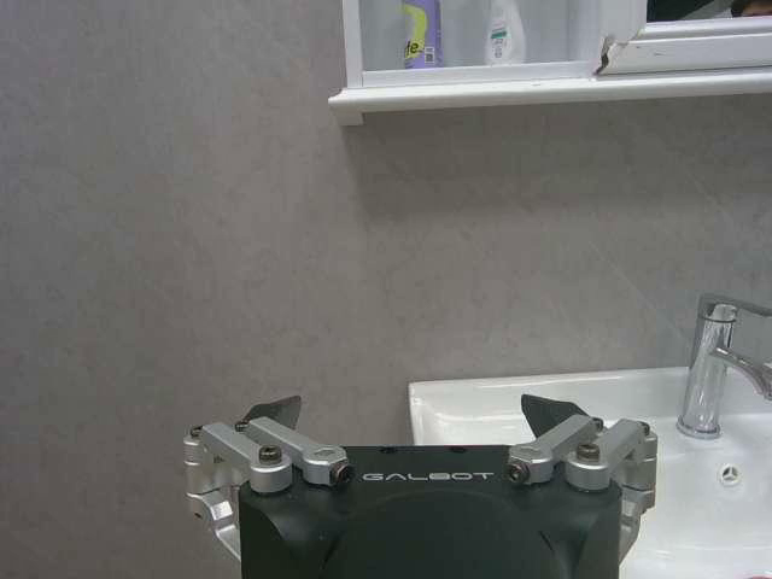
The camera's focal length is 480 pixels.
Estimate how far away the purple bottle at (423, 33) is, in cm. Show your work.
Actual size ≈ 4.0 cm
Opposite edges: (405, 34), (440, 33)
Size in pixels = √((440 − 405)² + (34 − 33)²) = 35 px
Depth = focal length × actual size ÷ size in pixels = 480 × 4.0 ÷ 35 = 54.9 cm
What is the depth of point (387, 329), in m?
0.690
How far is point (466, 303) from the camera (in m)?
0.681
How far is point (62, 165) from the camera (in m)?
0.640
